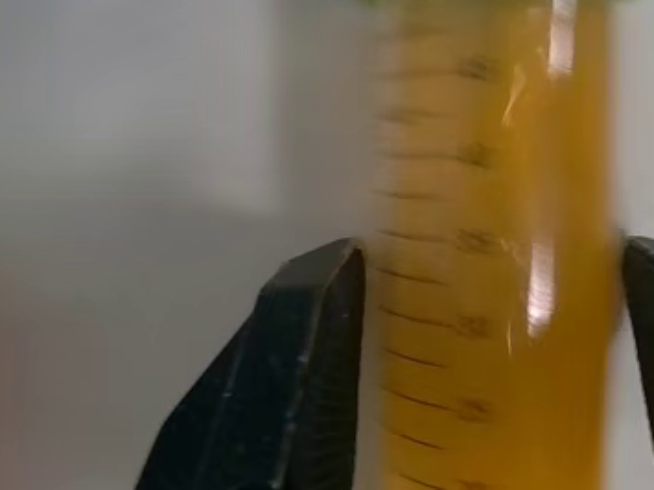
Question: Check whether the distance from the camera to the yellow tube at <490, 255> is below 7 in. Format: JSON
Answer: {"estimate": true}

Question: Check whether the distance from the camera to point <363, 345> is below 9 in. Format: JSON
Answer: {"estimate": true}

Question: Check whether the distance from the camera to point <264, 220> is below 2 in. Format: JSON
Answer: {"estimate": false}

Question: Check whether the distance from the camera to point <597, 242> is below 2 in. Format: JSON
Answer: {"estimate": false}

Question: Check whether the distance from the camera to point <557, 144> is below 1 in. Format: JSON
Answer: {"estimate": false}

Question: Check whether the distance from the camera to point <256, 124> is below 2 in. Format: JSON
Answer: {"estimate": false}

